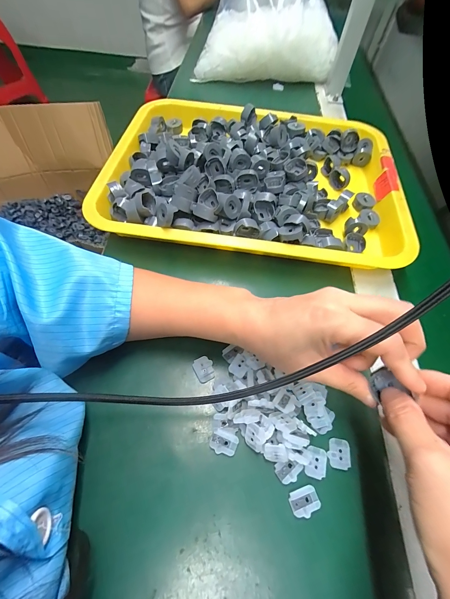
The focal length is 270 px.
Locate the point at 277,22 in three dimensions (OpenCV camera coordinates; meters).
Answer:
(0.094, -0.499, 0.485)

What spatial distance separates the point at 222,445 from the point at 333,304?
0.462 ft

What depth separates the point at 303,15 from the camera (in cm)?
48.5

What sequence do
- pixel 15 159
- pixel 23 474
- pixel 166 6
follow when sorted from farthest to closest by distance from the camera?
1. pixel 15 159
2. pixel 166 6
3. pixel 23 474

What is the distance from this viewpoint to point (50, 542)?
15.7 cm

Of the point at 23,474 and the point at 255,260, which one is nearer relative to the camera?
the point at 23,474

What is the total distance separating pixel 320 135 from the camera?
0.422 metres

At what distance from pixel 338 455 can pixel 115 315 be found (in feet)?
0.693

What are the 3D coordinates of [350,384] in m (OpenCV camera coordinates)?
(0.089, 0.061, 0.192)

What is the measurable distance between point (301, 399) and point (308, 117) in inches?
16.76

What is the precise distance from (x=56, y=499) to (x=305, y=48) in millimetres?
753

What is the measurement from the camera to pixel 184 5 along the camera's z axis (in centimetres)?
78.2

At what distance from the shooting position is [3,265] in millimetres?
199

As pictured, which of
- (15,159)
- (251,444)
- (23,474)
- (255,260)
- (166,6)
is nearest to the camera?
(23,474)

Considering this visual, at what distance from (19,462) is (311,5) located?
766 millimetres

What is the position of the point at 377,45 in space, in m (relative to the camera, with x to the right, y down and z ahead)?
(1.066, -1.773, 1.884)

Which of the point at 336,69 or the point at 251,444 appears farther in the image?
the point at 336,69

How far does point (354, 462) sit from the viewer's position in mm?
217

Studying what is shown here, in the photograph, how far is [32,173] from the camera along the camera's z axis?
0.993 metres

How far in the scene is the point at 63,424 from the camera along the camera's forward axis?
194 mm

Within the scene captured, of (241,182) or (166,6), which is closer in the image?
(241,182)

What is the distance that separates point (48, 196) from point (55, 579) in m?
1.197

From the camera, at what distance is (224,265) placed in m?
0.325
